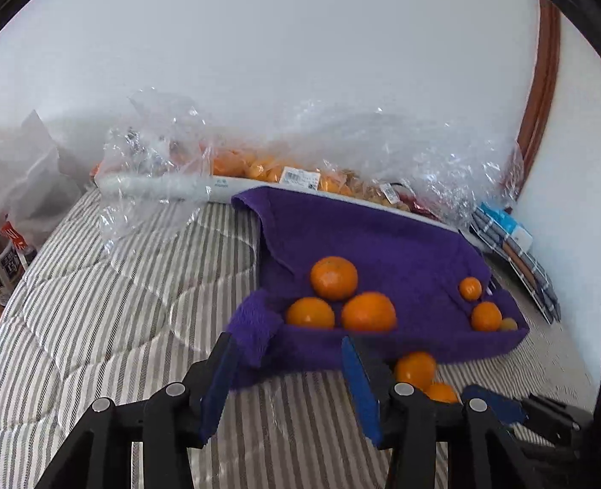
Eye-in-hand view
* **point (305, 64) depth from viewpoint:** 37.7 centimeters.
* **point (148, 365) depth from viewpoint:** 14.0 centimeters.
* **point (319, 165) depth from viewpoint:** 41.6 centimeters.
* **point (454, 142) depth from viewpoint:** 39.2 centimeters.
